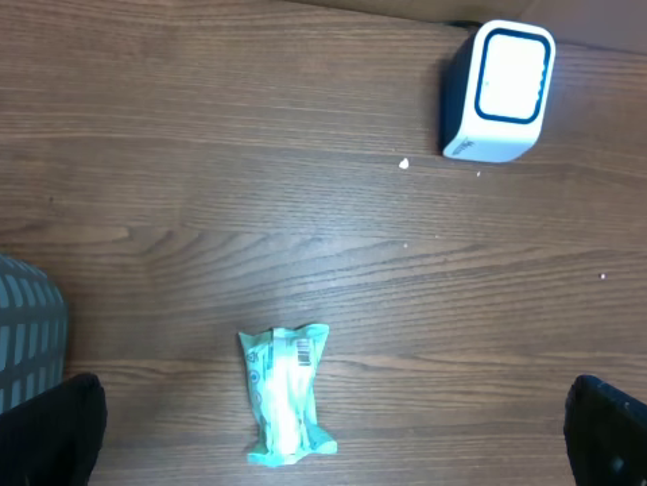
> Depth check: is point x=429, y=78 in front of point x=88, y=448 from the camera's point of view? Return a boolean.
False
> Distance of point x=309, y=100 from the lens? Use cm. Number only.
46.8
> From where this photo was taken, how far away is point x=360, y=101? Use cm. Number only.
47.9
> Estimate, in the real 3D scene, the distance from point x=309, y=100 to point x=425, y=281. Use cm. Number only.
23.0
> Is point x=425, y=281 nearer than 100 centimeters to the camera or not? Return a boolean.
True
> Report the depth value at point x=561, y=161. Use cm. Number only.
52.0
